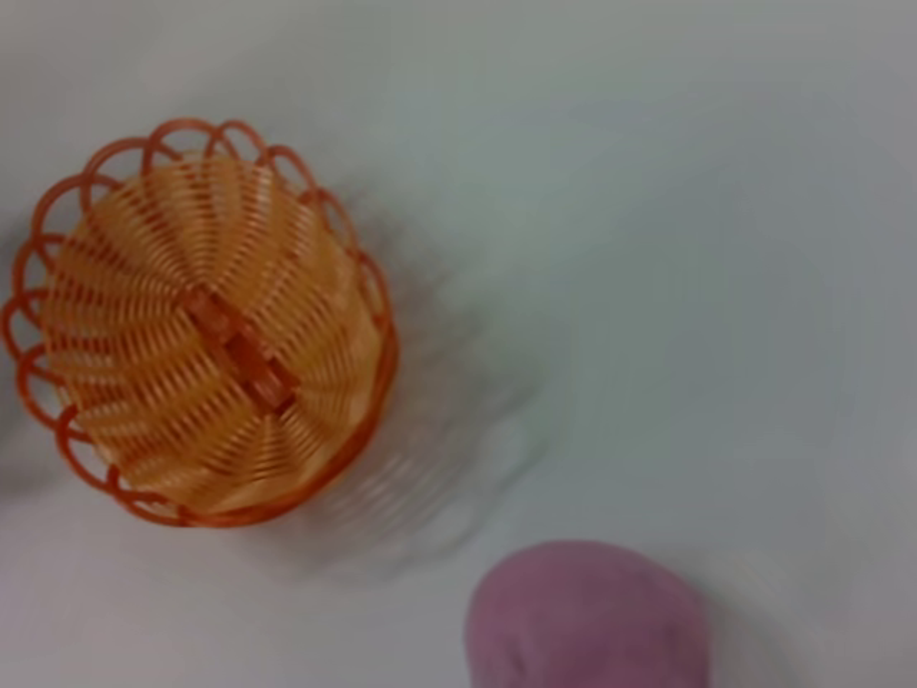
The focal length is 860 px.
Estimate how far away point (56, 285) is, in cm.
33.6
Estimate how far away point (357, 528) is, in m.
0.286
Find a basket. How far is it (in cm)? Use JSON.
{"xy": [194, 324], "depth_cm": 33.9}
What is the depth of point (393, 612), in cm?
26.9
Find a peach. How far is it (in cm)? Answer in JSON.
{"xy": [589, 619], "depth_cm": 20.9}
